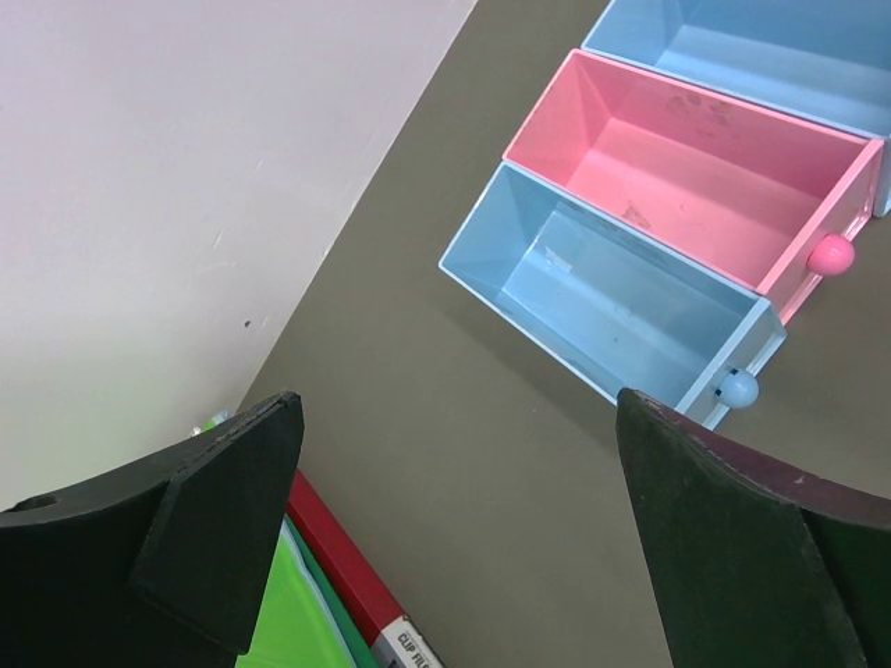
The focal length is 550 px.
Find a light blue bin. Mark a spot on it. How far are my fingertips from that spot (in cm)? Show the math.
Where the fingertips would meet: pixel (455, 405), depth ~ 14.9 cm
Light blue bin: pixel (629, 313), depth ~ 33.4 cm
Ahead = object depth - fingertip depth = 33.4 - 14.9 = 18.5 cm
Right of the fingertips ~ 10.8 cm
Down from the fingertips ~ -3.2 cm
Straight-line distance = sqrt(ahead**2 + right**2 + down**2) = sqrt(18.5**2 + 10.8**2 + (-3.2)**2) = 21.7 cm
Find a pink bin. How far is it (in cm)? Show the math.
Location: (762, 194)
Edge pixels: (558, 71), (850, 241)
Size in pixels = sqrt((850 - 558)**2 + (241 - 71)**2) = 338 px
True size ~ 17.8 cm
Distance = focal length * true size / size in pixels = 550 * 17.8 / 338 = 29.0 cm
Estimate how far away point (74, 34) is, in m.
0.318
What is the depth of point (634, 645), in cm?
29.1
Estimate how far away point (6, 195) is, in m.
0.335
